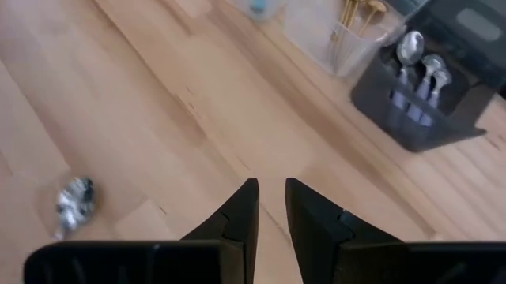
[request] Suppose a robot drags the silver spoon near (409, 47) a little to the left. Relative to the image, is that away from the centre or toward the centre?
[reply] toward the centre
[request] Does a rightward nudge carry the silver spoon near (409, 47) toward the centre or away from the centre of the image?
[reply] away from the centre
